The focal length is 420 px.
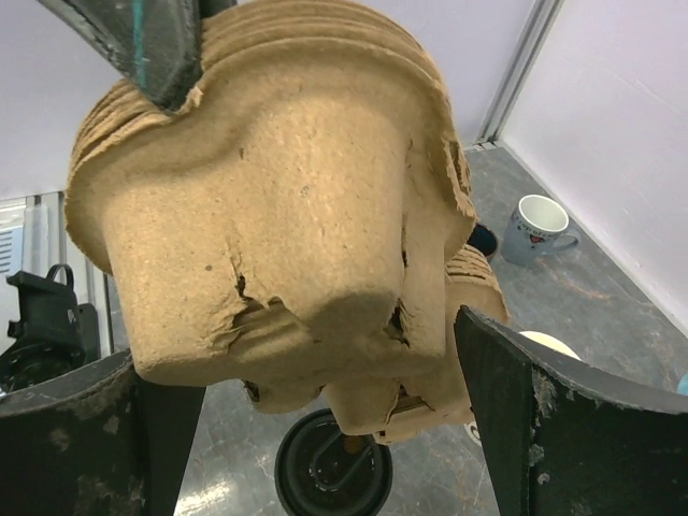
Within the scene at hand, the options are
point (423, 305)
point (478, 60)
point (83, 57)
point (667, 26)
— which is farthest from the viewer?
point (478, 60)

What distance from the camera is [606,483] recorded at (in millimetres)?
68

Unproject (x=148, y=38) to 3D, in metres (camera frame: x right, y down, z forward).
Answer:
(-0.038, -0.043, 0.082)

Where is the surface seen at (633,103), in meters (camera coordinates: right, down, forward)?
(0.418, -0.223, 0.596)

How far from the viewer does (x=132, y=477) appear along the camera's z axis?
8.9 cm

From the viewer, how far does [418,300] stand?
0.306 feet

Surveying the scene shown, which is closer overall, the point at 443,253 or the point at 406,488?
the point at 443,253

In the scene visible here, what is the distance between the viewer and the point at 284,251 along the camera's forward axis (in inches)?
3.00

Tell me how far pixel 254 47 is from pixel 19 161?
0.640 meters

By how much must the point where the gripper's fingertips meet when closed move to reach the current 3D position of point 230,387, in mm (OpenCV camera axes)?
(-120, 120, 311)

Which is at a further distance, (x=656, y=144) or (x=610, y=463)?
(x=656, y=144)

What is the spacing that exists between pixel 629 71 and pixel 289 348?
28.33 inches

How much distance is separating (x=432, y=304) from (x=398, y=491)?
0.388 meters

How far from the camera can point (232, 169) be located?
3.30 inches

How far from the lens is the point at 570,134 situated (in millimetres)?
700

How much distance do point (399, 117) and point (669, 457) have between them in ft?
0.232

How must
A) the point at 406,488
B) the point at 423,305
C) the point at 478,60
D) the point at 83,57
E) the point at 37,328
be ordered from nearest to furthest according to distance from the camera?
the point at 423,305 < the point at 37,328 < the point at 406,488 < the point at 83,57 < the point at 478,60

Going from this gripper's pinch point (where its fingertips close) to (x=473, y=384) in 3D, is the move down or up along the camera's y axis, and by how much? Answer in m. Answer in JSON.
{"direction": "down", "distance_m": 0.019}

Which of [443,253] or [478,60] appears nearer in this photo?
[443,253]

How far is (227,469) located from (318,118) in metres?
0.420

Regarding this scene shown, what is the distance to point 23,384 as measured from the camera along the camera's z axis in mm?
320

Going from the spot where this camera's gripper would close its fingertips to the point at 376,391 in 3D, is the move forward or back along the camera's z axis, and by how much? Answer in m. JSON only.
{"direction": "back", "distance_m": 0.019}

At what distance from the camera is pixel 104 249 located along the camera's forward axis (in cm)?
10.5

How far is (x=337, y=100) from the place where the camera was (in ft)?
0.257

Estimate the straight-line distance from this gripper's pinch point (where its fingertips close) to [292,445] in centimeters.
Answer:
20.8

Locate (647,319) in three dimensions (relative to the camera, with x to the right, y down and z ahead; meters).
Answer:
(0.429, 0.085, 0.583)
